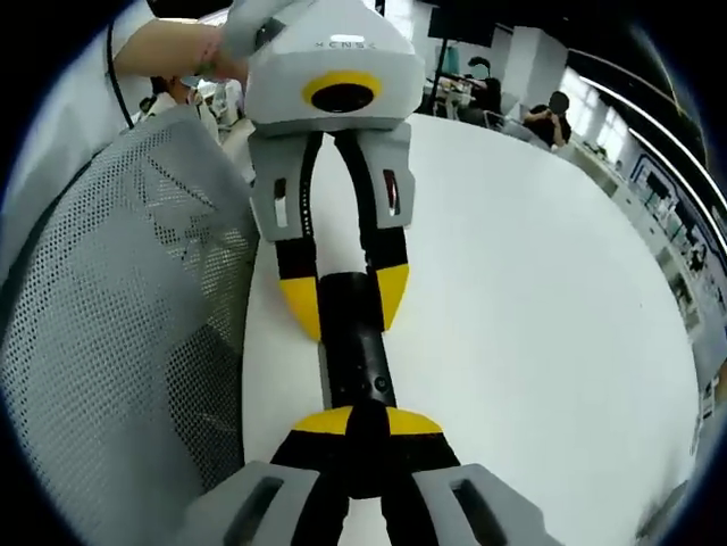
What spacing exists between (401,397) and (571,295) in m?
0.242

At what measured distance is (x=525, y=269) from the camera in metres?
0.224

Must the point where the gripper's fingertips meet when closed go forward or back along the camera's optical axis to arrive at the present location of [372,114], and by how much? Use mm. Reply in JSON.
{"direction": "back", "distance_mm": 42}

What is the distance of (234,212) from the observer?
21.2 centimetres

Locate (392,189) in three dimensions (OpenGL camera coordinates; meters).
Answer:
(0.016, 0.059, -0.131)

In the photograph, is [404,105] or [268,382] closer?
[404,105]

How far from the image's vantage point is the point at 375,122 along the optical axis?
0.319ft

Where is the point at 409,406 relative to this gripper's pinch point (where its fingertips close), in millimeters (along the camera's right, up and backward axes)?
(18, -21, -16)

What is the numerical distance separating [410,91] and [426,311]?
15.4cm

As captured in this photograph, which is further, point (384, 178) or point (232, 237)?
point (232, 237)

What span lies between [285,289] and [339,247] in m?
0.092

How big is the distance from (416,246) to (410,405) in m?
0.146

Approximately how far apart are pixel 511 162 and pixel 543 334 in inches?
18.08

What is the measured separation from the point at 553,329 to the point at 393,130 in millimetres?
226

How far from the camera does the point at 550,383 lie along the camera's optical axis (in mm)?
152

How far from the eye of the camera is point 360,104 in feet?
0.238

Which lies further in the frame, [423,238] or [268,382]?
[423,238]

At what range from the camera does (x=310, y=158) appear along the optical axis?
0.406 ft

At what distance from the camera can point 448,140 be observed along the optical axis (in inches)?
17.19

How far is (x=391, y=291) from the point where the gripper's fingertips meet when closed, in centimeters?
6.0

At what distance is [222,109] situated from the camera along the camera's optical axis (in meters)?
2.073

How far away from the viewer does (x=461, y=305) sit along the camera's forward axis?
192mm

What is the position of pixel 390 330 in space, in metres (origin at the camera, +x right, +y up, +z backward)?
(0.018, -0.029, -0.175)

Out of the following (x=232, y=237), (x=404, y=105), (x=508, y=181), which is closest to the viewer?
(x=404, y=105)

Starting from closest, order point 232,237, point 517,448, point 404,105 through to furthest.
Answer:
1. point 404,105
2. point 517,448
3. point 232,237

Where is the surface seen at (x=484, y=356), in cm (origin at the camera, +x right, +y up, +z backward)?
(9.3, -5.1, -16.7)

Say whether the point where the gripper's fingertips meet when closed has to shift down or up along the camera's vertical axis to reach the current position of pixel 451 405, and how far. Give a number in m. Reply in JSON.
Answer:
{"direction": "down", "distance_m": 0.023}
